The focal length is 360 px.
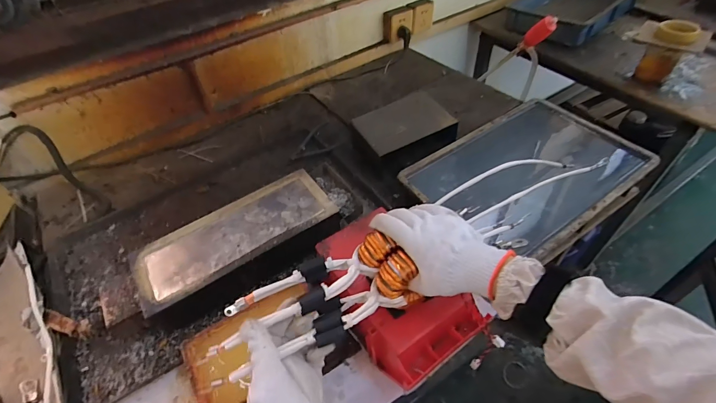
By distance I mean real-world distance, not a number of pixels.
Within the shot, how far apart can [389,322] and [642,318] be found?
0.868 ft

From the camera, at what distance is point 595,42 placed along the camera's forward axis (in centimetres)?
118.4

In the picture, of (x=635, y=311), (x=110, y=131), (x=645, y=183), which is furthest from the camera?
(x=645, y=183)

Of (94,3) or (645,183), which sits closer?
(94,3)

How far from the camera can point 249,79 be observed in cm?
101.0

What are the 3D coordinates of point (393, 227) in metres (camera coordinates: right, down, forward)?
(0.043, 0.031, 0.427)

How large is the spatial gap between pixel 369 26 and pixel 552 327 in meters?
1.06

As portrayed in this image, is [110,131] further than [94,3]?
Yes

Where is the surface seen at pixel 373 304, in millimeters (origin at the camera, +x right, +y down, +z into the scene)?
(19, 122, 427)

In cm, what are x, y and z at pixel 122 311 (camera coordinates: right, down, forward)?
(-36.5, 17.1, 55.6)

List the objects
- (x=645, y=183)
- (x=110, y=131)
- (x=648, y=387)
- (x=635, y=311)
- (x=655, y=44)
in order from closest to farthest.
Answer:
1. (x=648, y=387)
2. (x=635, y=311)
3. (x=110, y=131)
4. (x=655, y=44)
5. (x=645, y=183)

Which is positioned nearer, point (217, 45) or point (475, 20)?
point (217, 45)

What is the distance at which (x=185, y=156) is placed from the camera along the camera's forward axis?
0.93m

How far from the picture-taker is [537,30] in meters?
1.12

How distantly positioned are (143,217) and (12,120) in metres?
0.37

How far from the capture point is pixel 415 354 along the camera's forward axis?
479 millimetres

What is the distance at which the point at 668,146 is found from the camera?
109.2 centimetres

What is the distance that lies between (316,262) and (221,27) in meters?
0.72

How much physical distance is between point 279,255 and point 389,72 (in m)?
0.75

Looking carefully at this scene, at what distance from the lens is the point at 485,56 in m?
1.44

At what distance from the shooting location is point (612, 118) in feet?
6.80

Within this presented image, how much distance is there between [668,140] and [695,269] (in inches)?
15.33

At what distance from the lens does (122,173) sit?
90.3 cm
